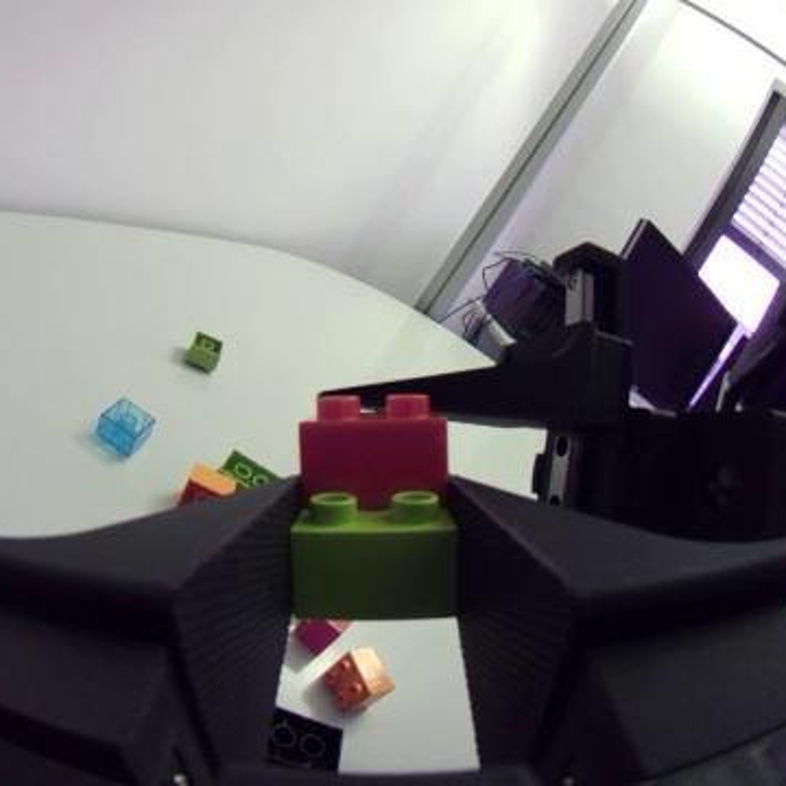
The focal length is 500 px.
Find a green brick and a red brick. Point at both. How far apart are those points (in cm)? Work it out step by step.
Green brick: at (374, 560), depth: about 9.2 cm
Red brick: at (376, 448), depth: about 10.7 cm
Offset across the image: about 2.0 cm
Depth offset = 10.7 - 9.2 = 1.5 cm
Total distance = sqrt(offset across the image^2 + depth offset^2) = sqrt(2.0^2 + 1.5^2) = 2.5 cm
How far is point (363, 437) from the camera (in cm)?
10.7
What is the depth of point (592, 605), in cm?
3.7
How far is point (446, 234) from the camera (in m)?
1.461
